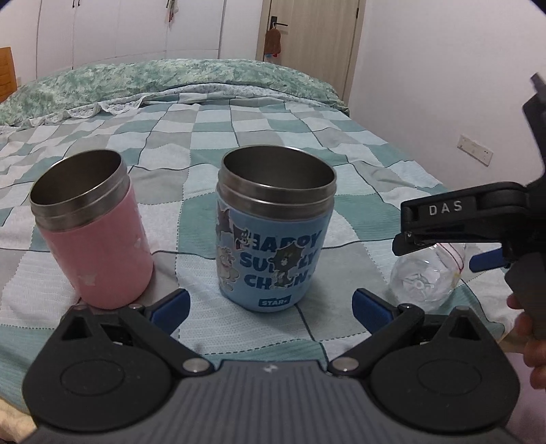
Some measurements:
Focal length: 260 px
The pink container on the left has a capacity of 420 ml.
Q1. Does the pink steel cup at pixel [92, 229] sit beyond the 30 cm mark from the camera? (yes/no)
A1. No

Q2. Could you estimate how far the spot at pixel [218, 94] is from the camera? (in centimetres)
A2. 77.0 cm

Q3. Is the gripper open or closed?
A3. The gripper is open, with its two black fingers apart.

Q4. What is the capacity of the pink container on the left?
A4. Its capacity is 420 ml.

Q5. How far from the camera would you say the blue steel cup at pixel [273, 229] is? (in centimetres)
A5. 14.2 cm

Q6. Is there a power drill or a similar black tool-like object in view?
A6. Yes, a black object that looks like a power tool is at the right side of the photo.

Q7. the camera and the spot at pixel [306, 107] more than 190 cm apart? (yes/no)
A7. No

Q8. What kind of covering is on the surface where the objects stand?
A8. They stand on a surface covered with a checked or patchwork-style cloth.

